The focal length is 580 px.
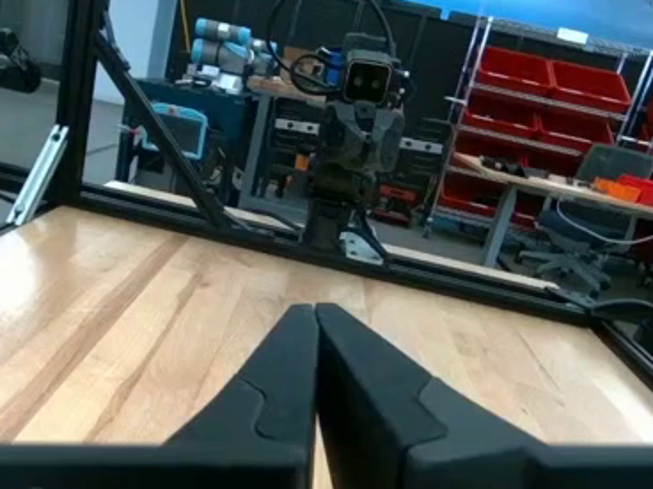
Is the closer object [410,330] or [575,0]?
[410,330]

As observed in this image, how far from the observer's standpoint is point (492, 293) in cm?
77.4

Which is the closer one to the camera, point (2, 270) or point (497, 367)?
point (2, 270)

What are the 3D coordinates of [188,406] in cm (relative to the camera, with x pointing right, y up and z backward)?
(-9.9, -11.6, -40.3)

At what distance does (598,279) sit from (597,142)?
2.891ft

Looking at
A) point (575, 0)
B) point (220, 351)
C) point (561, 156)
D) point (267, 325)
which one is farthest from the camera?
point (575, 0)

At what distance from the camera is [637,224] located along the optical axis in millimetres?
3746

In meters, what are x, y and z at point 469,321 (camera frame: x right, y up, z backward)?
(0.163, -0.090, -0.699)

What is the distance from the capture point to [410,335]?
2.024ft

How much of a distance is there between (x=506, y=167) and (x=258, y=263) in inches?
113.07

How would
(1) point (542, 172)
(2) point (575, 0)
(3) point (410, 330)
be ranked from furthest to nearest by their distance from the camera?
(2) point (575, 0) > (1) point (542, 172) > (3) point (410, 330)

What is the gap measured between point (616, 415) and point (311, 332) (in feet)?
1.845

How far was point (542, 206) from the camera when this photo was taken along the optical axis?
393.8 centimetres

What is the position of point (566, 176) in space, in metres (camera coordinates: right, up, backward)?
(1.551, 0.450, -3.959)

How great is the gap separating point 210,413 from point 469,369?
547mm

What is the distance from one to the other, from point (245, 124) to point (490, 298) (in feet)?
6.481

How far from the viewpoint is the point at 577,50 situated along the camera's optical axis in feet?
14.092

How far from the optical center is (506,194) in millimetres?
3635

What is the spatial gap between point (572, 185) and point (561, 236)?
0.544 meters

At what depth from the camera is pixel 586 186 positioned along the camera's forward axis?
3.351m

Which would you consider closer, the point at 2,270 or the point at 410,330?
the point at 2,270

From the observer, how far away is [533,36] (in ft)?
13.980

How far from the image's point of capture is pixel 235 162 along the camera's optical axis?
2.588 meters
